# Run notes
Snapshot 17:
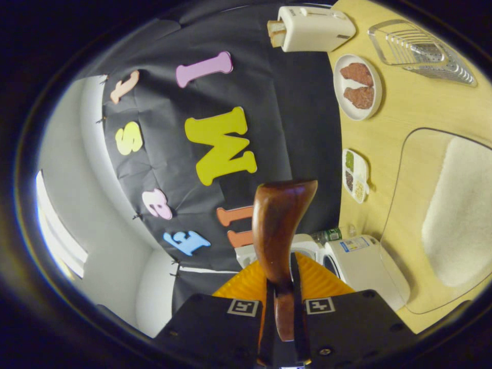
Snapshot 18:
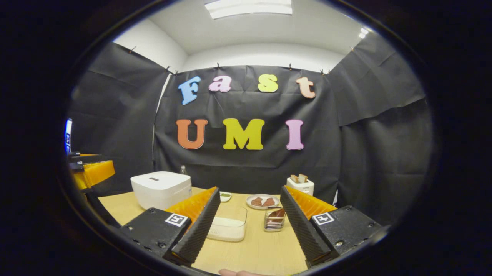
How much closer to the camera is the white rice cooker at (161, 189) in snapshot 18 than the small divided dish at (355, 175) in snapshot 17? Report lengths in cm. 7.6 cm.
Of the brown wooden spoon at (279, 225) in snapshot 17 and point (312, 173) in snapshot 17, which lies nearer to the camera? The brown wooden spoon at (279, 225) in snapshot 17.
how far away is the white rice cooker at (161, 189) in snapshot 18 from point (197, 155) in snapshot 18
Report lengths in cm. ~69.3 cm.
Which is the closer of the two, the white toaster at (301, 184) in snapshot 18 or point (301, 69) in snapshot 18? The white toaster at (301, 184) in snapshot 18.
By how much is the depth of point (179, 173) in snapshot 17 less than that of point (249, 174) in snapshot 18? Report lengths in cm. 19.3 cm.
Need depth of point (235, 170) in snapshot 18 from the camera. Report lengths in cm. ~104.3 cm.
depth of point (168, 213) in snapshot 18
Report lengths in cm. ~6.4 cm.
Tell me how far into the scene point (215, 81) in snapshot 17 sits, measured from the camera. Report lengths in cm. ~61.2 cm.
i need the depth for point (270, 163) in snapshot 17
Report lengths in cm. ~74.5 cm.
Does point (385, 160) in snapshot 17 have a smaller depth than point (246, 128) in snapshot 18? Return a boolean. True
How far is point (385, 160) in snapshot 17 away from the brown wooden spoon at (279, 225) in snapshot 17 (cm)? ~39.2 cm.
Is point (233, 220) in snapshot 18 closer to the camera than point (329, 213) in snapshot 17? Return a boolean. True
